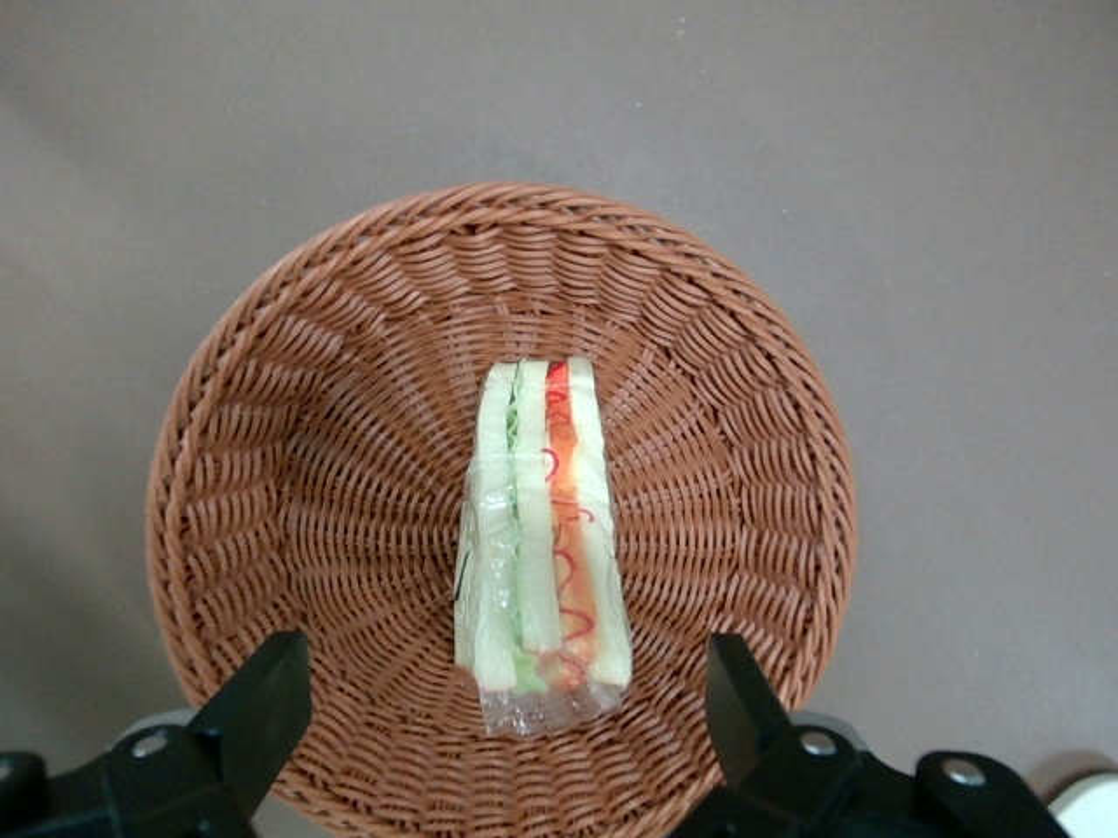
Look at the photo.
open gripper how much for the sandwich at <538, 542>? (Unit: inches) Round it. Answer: Around 2 in.
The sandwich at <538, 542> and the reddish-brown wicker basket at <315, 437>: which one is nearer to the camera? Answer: The sandwich.
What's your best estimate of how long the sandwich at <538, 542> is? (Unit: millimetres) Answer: Around 148 mm.
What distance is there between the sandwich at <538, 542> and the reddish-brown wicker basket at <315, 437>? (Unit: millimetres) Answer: Around 136 mm.
